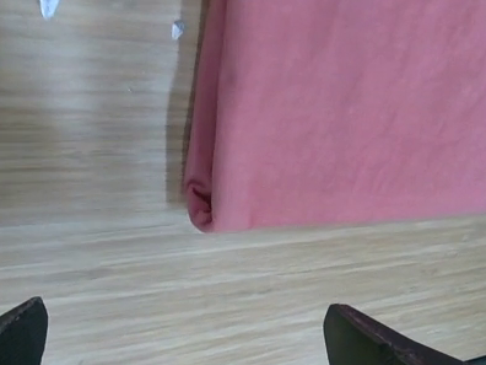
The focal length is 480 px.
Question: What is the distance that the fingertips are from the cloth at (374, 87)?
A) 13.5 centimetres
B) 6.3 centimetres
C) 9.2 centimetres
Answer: A

